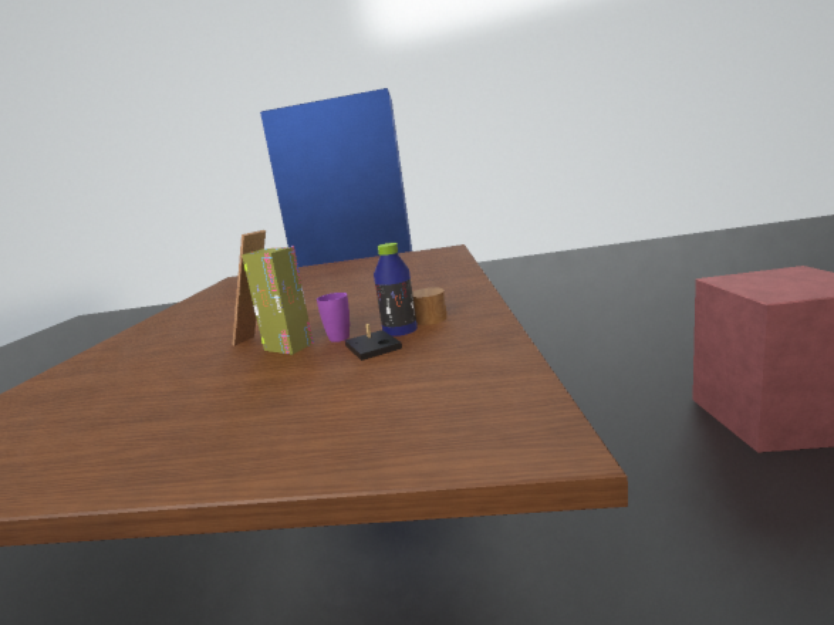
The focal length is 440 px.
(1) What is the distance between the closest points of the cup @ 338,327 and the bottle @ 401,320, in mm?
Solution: 47
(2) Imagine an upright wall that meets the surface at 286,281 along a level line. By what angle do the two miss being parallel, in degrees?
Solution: 0
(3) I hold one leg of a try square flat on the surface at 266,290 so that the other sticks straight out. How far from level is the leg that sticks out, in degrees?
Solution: 0
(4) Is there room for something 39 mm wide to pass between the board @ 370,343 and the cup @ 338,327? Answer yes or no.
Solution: No
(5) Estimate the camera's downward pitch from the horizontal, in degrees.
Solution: 17
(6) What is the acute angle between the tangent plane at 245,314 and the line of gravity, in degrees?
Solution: 26
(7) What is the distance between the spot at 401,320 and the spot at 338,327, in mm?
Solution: 100
